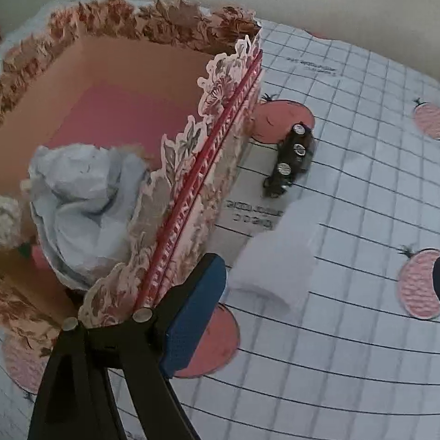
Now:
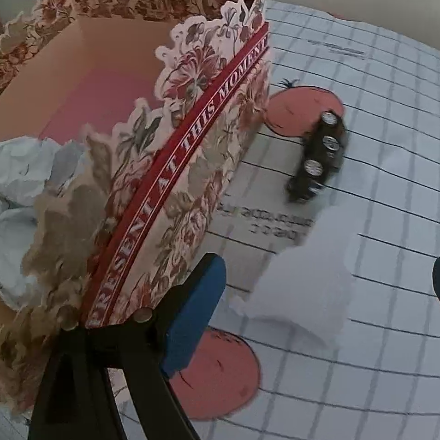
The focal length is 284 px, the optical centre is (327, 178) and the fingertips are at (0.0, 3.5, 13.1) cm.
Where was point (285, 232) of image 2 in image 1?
[261, 221]
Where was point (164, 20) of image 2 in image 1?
[170, 43]
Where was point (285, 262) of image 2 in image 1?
[260, 245]
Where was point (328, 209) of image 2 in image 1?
[296, 203]
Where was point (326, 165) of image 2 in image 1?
[295, 167]
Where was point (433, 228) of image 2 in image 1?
[387, 222]
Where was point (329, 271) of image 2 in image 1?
[296, 253]
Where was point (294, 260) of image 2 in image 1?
[268, 243]
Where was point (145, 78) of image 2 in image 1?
[152, 93]
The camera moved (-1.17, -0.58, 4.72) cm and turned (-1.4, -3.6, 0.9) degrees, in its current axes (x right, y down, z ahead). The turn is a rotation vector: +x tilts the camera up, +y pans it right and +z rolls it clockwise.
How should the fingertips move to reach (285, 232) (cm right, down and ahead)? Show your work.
Same point in image 1: (261, 221)
Lens distortion: small
Corrected for the turn = (261, 221) rotated by (1.4, 3.6, -0.9) degrees = (280, 214)
Parallax in y = 214 - 232 = -18 px
Pixels from centre = 214 - 178 = 36 px
Depth = (focal length · move down - pixels from centre · move ahead) / parallax = (284 · (-0.58) - 36 · 4.72) / (-18) = (-164.72 - 169.92) / (-18) = -334.64 / (-18) = 18.6 cm
Right of the camera ≈ -2.9 cm
Down from the camera ≈ 3.6 cm
Offset = (right, down, depth) - fingertips = (-2.9, 3.6, 18.6) - (0.0, 3.5, 13.1) = (-2.9, 0.1, 5.5) cm
Would closing now pinch that exact spot? no
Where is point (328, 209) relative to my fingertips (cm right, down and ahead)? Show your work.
Same point in image 1: (296, 203)
Lens distortion: small
Corrected for the turn = (296, 203) rotated by (1.4, 3.6, -0.9) degrees = (314, 196)
Parallax in x = 314 - 328 = -14 px
Pixels from centre = 314 - 327 = -13 px
Depth = (focal length · move right - pixels from centre · move ahead) / parallax = (284 · (-1.17) - (-13) · 4.72) / (-14) = (-332.28 - (-61.36)) / (-14) = -270.92 / (-14) = 19.4 cm
Right of the camera = (x - centre x) · depth / focal length = (328 - 327) · 19.4 / 284 = 0.1 cm
Down from the camera = (y - centre y) · depth / focal length = (209 - 178) · 19.4 / 284 = 2.1 cm
Offset = (right, down, depth) - fingertips = (0.1, 2.1, 19.4) - (0.0, 3.5, 13.1) = (0.1, -1.4, 6.3) cm
Would closing now pinch that exact spot? no
